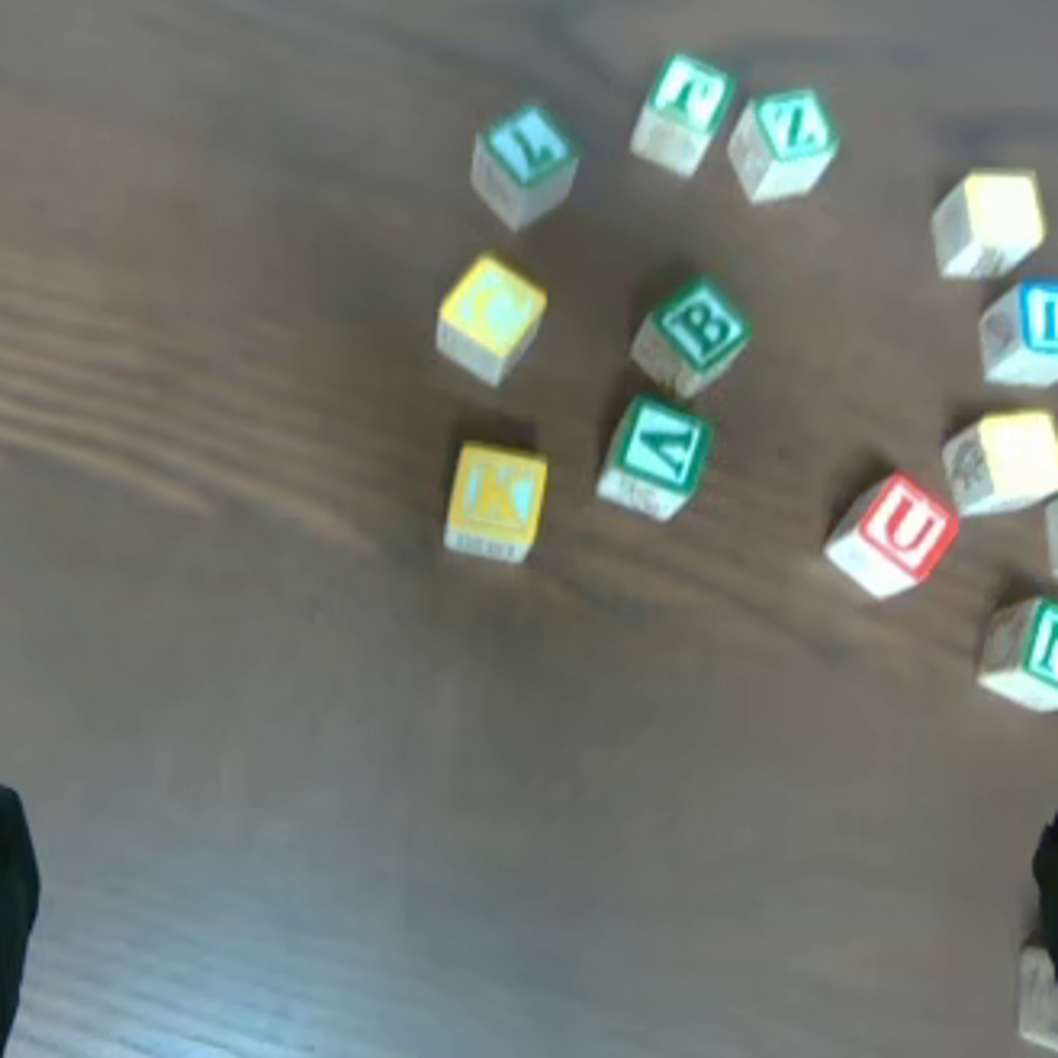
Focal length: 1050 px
will need to grip the cube located at (525, 155), how wide is it
Round it. Say it as you would aloud. four centimetres
How far is the cube located at (525, 155) from me, looking through this camera? Round it. Say it as you would aloud. forty centimetres
